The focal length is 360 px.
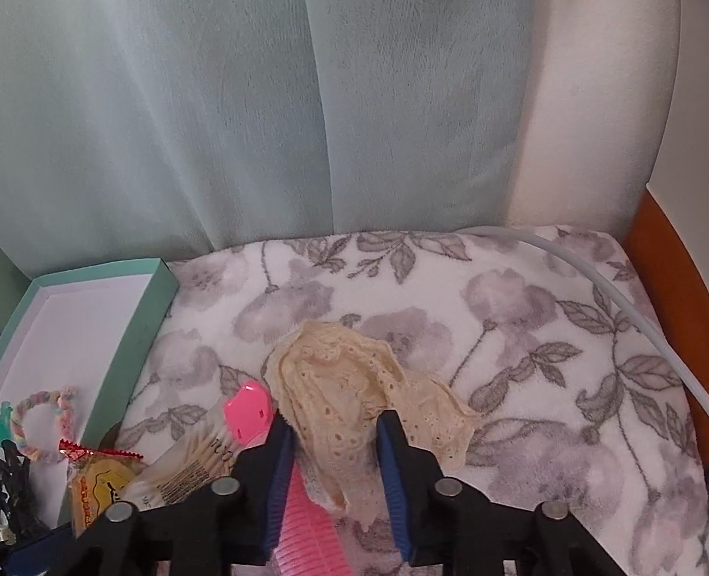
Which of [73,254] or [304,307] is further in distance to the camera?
[73,254]

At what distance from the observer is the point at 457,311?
212 mm

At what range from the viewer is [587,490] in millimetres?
127

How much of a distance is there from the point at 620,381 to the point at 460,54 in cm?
20.0

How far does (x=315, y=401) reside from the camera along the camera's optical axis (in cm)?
12.9

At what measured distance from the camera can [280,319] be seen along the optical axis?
0.752 feet

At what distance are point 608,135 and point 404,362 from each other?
0.733ft

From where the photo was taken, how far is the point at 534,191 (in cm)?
24.5

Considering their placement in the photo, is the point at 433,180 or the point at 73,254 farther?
the point at 73,254

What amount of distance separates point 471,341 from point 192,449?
16.2 centimetres

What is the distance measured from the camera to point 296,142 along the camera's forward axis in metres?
0.21

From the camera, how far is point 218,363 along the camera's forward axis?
0.21m

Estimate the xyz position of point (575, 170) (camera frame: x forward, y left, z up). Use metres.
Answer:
(0.224, -0.169, 0.093)

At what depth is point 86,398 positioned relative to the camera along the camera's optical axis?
20.5 cm

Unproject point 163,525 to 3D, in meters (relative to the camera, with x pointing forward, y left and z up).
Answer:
(0.059, 0.043, -0.053)

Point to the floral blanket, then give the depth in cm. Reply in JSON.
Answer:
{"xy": [557, 358], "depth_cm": 17.9}

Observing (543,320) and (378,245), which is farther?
(378,245)

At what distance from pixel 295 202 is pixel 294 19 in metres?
0.13
